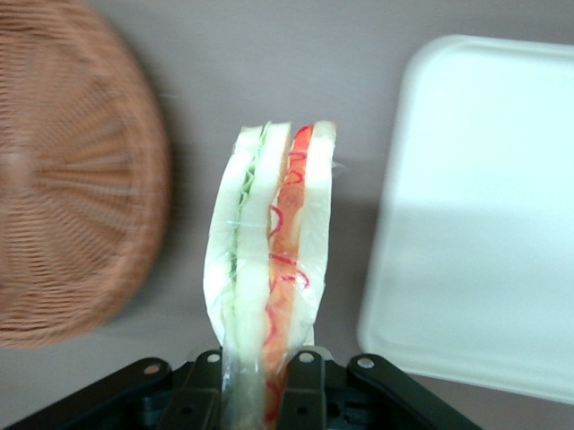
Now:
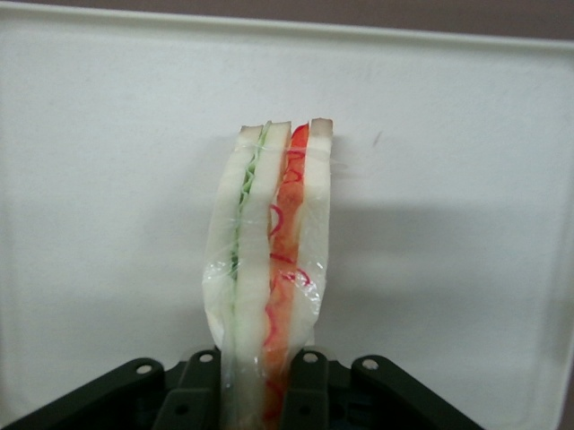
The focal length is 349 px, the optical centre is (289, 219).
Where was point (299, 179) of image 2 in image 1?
moved
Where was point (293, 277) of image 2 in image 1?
moved
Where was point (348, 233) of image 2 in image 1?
out of view
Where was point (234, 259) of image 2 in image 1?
moved
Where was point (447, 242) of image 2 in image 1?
out of view
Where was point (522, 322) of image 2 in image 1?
out of view
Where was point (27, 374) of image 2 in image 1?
[388, 317]
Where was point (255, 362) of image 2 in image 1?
moved
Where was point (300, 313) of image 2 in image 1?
moved
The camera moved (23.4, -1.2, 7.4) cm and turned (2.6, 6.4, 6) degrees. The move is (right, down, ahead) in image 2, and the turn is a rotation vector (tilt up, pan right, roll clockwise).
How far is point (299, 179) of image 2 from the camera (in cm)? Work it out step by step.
Match in image 1: it moved, so can't triangulate
Depth ~ 13.7 cm
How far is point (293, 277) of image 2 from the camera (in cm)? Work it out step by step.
Match in image 1: it moved, so can't triangulate
Depth ~ 12.2 cm
